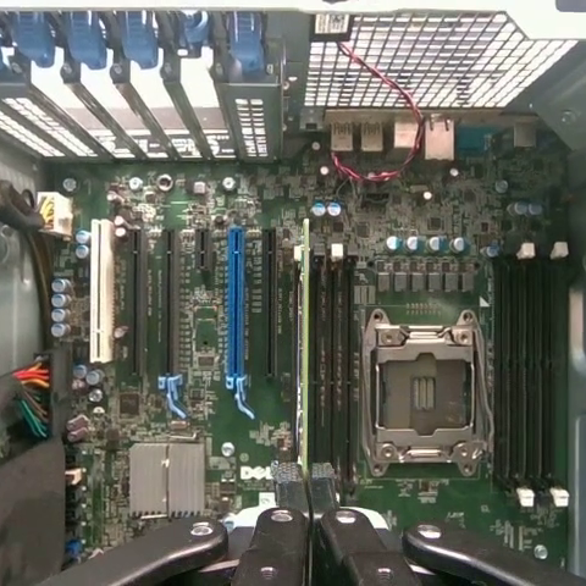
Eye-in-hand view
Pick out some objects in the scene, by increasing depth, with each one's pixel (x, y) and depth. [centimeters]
1. colorful wire bundle: [34, 380]; 26.6 cm
2. colorful wire bundle: [45, 208]; 27.4 cm
3. colorful wire bundle: [382, 176]; 28.9 cm
4. white expansion slot: [101, 231]; 28.9 cm
5. blue expansion slot: [236, 377]; 28.9 cm
6. black RAM slot: [138, 263]; 29.2 cm
7. black RAM slot: [170, 293]; 29.3 cm
8. black RAM slot: [270, 270]; 29.3 cm
9. black RAM slot: [204, 256]; 29.3 cm
10. black RAM slot: [530, 324]; 29.7 cm
11. black RAM slot: [320, 315]; 29.9 cm
12. green computer motherboard: [219, 313]; 30.2 cm

